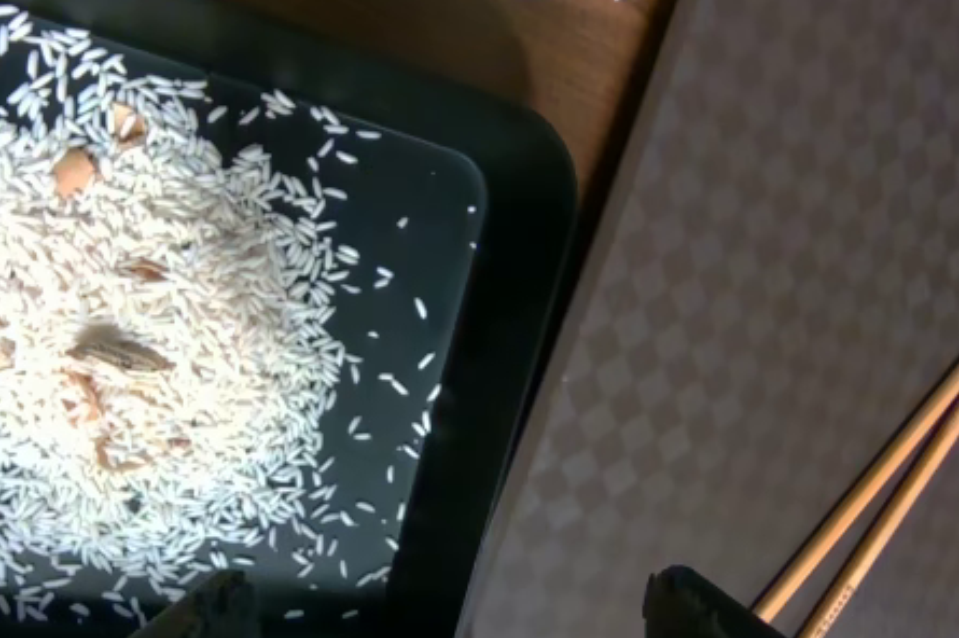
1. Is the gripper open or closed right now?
The gripper looks open, with its two dark fingertips spread wide apart.
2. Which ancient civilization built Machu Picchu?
The Inca
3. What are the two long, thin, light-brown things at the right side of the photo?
They look like a pair of wooden chopsticks.
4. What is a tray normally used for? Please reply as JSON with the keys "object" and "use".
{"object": "tray", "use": "holding or carrying items"}
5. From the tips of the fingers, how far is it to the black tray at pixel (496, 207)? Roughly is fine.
6 inches.
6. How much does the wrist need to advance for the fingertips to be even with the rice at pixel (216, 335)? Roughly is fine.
4 inches.
